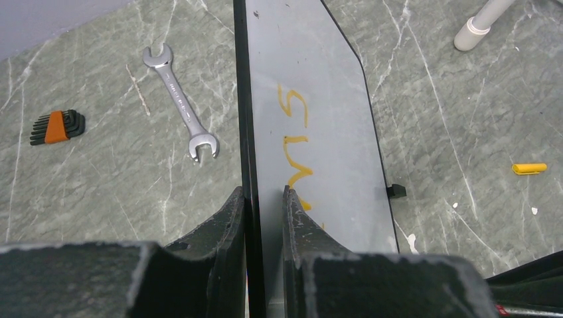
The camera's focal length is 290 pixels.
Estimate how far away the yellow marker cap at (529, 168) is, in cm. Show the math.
Physical span ~ 4.4 cm
Opposite edges: (512, 169), (546, 168)
Apparent span = sqrt((546 - 512)**2 + (169 - 168)**2) = 34 px
Distance from the camera = focal length * physical span / apparent span = 290 * 4.4 / 34 = 37.5 cm
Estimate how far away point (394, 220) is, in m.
0.380
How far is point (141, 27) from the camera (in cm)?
48.4
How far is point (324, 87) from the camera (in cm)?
25.0
